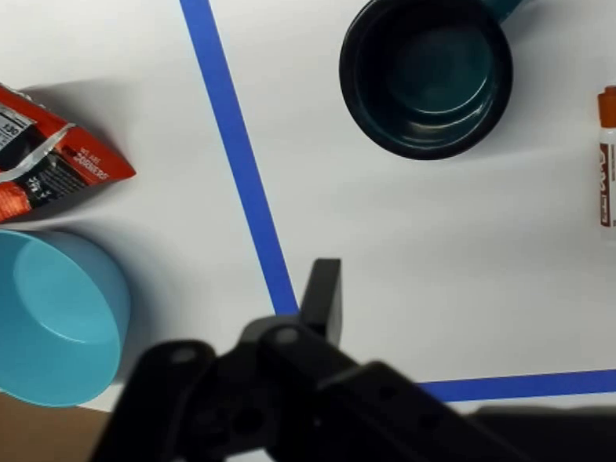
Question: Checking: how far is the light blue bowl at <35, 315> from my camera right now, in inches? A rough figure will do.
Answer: 24in

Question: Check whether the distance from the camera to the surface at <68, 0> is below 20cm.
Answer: nope

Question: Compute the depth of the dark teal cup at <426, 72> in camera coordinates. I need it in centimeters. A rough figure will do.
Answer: 41cm

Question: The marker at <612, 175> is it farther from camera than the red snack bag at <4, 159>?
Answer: nope

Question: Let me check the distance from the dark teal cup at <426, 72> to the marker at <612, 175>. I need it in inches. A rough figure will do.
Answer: 6in

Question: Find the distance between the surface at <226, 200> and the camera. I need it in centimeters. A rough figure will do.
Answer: 52cm

